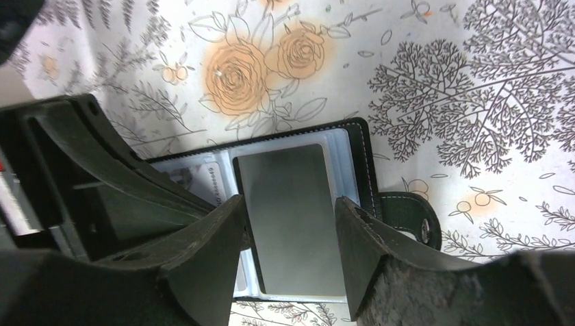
Query: The surface at 75,103 — depth? Report lengths in millimeters.
Result: 144 mm
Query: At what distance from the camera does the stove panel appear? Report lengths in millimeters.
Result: There isn't a stove panel in this view.
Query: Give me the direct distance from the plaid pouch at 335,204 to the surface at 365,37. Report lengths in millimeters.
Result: I can't tell, because I don't see any plaid pouch.
Query: What's the depth of the grey credit card in this frame? Report lengths in millimeters.
Result: 174 mm
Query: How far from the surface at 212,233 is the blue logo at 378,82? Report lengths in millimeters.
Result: I can't answer that: there isn't a blue logo in the photo.
Query: How far is the surface at 259,307 beyond the surface at 162,259 as seen from the camera? Report lengths in millimeters.
Result: 123 mm
